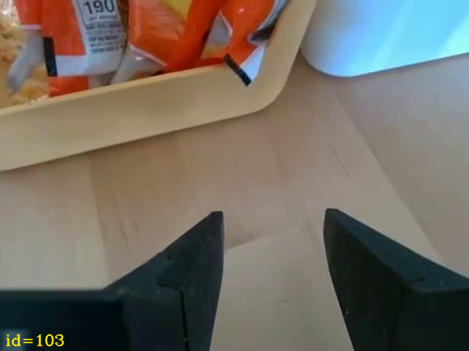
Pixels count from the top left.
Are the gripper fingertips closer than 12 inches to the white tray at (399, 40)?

yes

